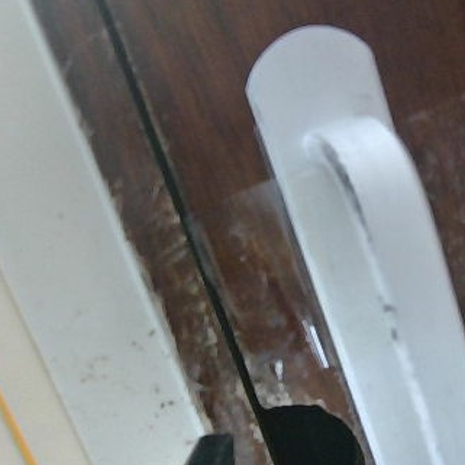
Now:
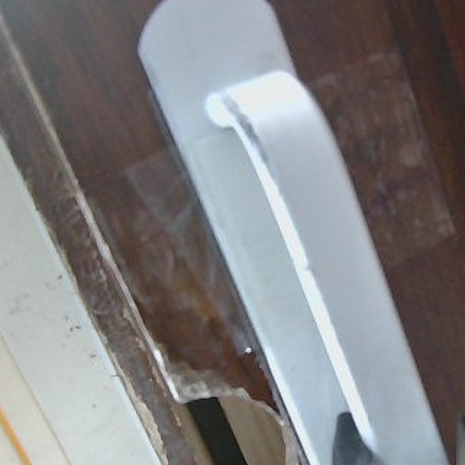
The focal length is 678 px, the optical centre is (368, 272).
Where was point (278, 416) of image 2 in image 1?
moved
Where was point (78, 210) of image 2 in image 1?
[185, 243]
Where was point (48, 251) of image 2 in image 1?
[137, 297]
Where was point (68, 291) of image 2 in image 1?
[161, 354]
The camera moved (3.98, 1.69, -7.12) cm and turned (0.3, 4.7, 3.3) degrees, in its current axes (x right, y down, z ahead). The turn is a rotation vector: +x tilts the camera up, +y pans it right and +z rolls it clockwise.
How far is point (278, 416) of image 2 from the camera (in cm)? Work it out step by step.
Same point in image 1: it moved, so can't triangulate
Depth ≈ 16.6 cm
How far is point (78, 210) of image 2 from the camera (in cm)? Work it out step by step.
Same point in image 1: (185, 243)
Lens distortion: small
Corrected for the turn = (185, 243) rotated by (-0.3, -4.7, -3.3) degrees = (123, 258)
Shift in y = 258 - 210 = 48 px
Pixels from centre = 258 - 272 = -14 px
Depth = (focal length * move down - pixels from centre * move ahead) / shift = (678 * 1.69 - (-14) * (-7.12)) / 48 = (1145.82 - 99.68) / 48 = 1046.14 / 48 = 21.8 cm
